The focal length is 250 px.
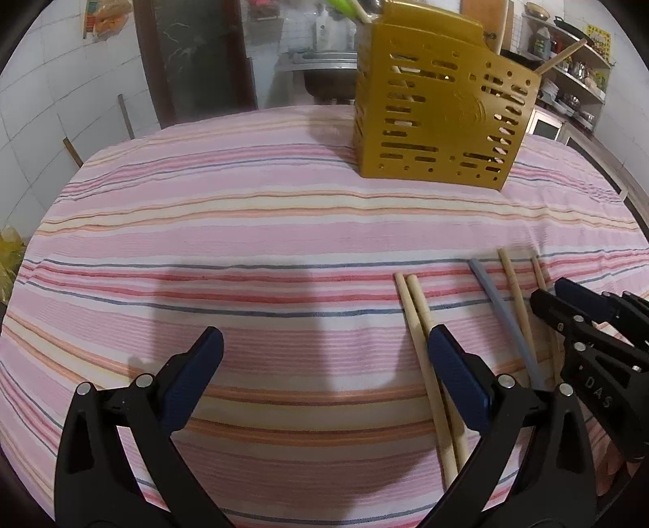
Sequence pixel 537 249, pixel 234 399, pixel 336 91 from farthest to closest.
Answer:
pixel 336 91 > pixel 537 249 > pixel 234 399

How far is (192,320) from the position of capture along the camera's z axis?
0.12 metres

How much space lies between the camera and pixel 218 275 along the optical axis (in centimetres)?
14.1

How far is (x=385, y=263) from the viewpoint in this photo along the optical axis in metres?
0.15

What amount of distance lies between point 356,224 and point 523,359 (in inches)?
5.47

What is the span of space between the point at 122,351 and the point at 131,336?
0.039 feet

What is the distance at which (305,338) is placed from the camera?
4.70 inches

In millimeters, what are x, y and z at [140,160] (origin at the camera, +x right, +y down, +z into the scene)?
(-235, -126, 238)

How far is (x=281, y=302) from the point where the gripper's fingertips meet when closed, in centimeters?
2.6

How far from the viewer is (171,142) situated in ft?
0.84

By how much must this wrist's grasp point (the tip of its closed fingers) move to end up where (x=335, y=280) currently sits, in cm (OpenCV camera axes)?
(0.6, -2.3, 1.0)

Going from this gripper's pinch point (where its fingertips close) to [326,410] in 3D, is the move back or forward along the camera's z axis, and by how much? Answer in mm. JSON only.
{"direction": "back", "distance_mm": 33}

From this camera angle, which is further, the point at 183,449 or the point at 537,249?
the point at 537,249

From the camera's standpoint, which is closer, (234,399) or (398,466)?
(398,466)

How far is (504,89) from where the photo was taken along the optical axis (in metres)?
0.12

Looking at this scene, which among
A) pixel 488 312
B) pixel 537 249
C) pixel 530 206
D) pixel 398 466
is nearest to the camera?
pixel 398 466

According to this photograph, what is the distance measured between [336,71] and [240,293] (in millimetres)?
943

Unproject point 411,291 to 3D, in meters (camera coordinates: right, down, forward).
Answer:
(0.049, 0.018, 0.136)

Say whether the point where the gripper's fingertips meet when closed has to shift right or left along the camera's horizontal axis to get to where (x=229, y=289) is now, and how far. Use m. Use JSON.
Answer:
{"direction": "left", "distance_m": 0.054}

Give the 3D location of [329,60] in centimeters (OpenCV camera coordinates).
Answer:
(1.7, -69.0, 67.5)

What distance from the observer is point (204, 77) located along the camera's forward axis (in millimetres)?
1031

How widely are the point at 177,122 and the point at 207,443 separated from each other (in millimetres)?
1711

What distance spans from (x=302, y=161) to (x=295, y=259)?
0.11 m

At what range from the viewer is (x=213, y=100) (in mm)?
1160

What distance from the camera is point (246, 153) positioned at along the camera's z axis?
225mm

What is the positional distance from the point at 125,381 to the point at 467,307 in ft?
0.66

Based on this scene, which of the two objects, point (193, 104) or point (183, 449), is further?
point (193, 104)
